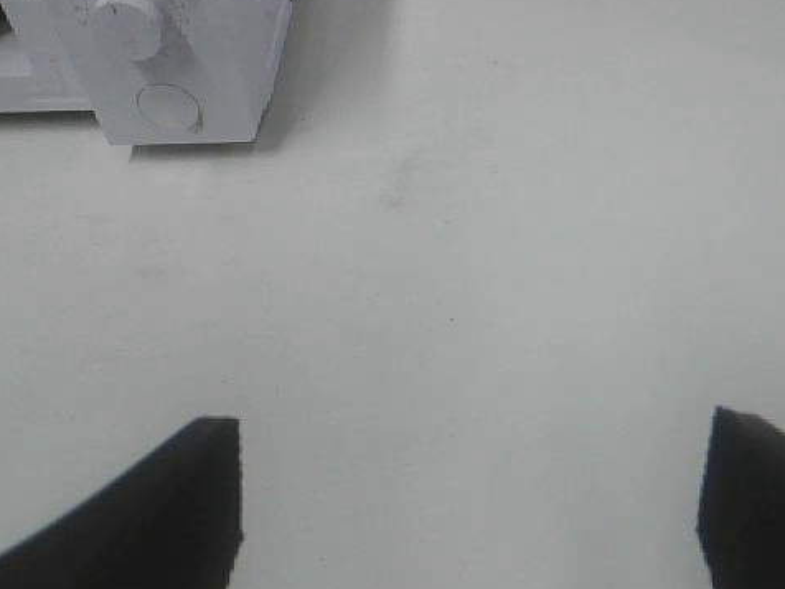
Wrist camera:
(1) Please tell me the depth of the round button near x=169, y=106 as seen from the camera.
Solution: 49.8 centimetres
(2) sideways offset the round button near x=169, y=106 vs gripper
Solution: 17.4 centimetres to the left
